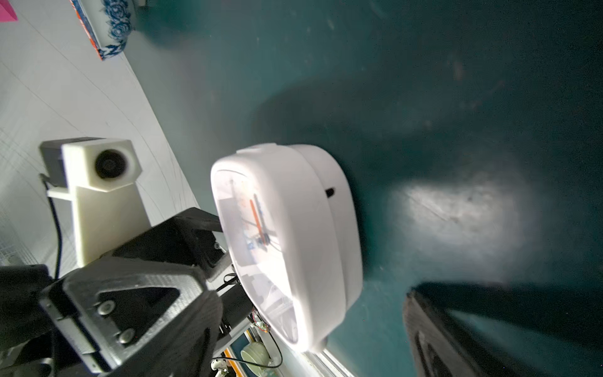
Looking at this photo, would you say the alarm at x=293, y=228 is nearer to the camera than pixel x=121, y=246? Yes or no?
Yes

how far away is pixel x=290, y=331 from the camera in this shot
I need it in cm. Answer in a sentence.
The distance between the lens and pixel x=290, y=331 is 11.3 centimeters.

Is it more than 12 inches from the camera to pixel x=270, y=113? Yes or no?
No

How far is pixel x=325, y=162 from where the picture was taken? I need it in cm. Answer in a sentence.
Measured from the camera, pixel x=325, y=162 is 9.8 centimeters away.

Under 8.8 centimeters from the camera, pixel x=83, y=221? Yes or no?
No

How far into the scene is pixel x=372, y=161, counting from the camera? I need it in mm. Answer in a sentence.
Pixel x=372, y=161 is at a depth of 88 millimeters.

